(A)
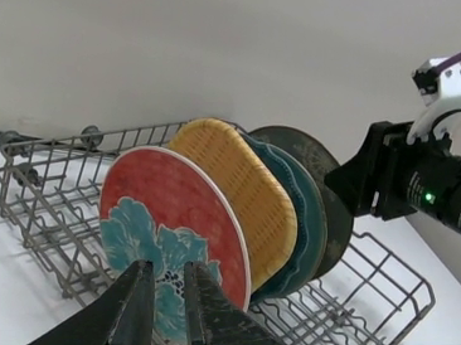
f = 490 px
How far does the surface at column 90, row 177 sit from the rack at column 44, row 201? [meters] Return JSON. {"result_m": 0.151}
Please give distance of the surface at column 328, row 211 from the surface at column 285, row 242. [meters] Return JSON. {"result_m": 0.089}
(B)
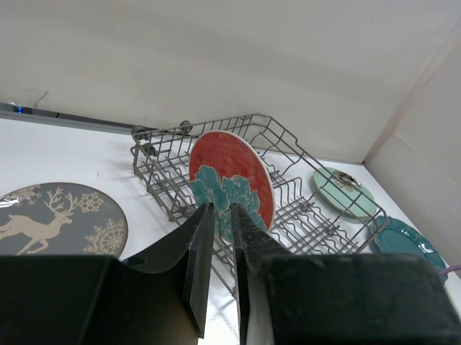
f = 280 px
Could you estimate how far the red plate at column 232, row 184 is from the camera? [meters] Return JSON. {"result_m": 0.477}
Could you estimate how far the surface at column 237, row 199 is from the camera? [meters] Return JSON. {"result_m": 0.476}
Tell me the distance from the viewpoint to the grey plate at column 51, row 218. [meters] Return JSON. {"result_m": 0.453}
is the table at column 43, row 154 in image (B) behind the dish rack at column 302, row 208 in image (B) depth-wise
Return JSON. {"result": false}
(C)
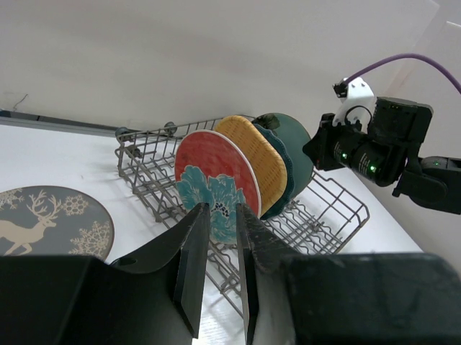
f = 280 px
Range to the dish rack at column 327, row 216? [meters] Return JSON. {"result_m": 0.746}
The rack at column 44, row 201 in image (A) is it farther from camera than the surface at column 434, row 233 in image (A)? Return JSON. {"result": false}
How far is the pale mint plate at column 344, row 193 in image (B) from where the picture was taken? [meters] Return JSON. {"result_m": 0.746}
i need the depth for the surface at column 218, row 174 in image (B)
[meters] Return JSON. {"result_m": 0.504}
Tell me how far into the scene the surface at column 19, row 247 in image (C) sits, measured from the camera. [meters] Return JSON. {"result_m": 0.408}
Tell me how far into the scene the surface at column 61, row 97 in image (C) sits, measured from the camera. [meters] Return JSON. {"result_m": 0.637}
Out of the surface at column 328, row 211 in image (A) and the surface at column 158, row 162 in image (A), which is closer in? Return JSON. {"result": "surface at column 158, row 162 in image (A)"}
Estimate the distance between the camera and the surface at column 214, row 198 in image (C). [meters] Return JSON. {"result_m": 0.503}
